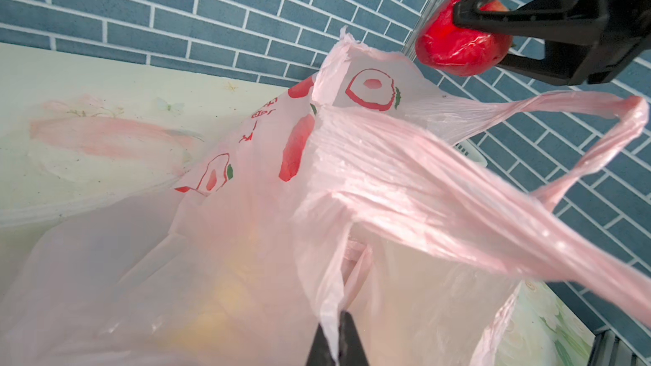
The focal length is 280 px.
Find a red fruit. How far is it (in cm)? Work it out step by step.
Position in the image: (463, 52)
Endpoints: (437, 13), (484, 71)
Span in the image = √((484 - 437)² + (71 - 13)²) = 75 px
Actual span ≈ 5.1 cm
Depth = focal length × actual span / span in the image = 280 × 5.1 / 75 = 19.0 cm
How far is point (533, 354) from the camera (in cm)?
41.3
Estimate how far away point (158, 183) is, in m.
0.332
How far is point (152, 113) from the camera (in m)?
0.410
